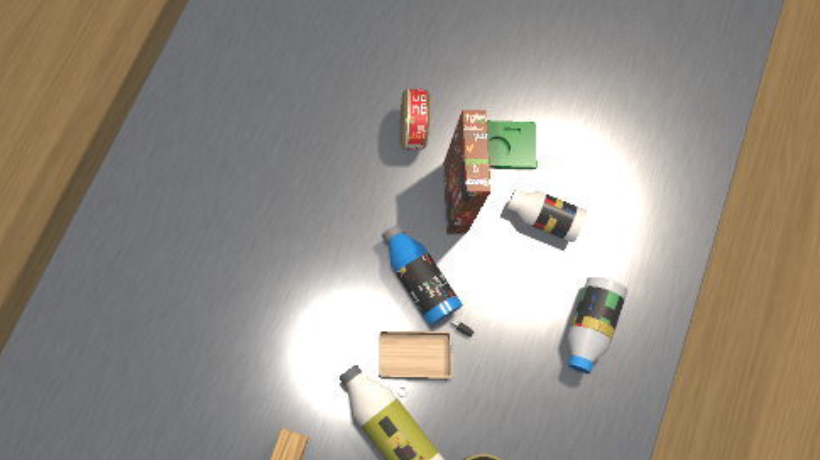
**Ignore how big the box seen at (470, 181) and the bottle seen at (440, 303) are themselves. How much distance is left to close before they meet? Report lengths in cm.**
4

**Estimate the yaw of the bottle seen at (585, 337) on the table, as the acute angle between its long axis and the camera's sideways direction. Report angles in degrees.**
69

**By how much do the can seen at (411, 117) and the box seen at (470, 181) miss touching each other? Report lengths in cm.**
3

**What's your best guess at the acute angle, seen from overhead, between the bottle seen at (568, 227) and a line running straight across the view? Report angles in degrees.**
22

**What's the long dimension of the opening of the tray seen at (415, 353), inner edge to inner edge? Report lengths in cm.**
9

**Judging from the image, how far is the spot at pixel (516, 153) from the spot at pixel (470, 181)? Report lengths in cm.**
22

